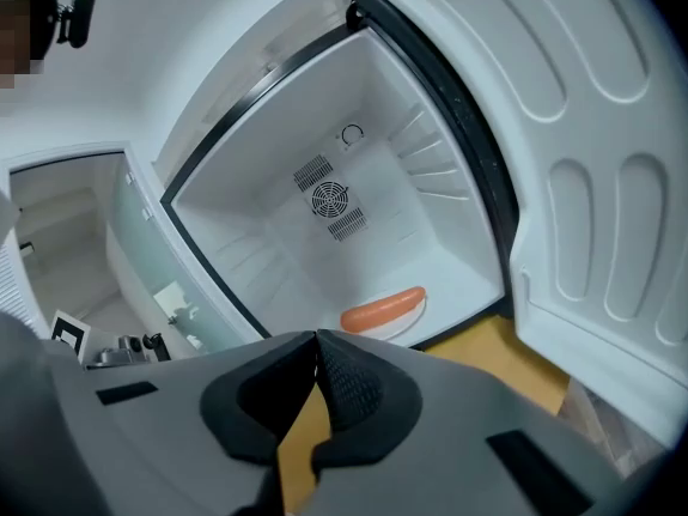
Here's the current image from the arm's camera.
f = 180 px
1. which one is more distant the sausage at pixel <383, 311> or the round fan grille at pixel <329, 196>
Probably the round fan grille.
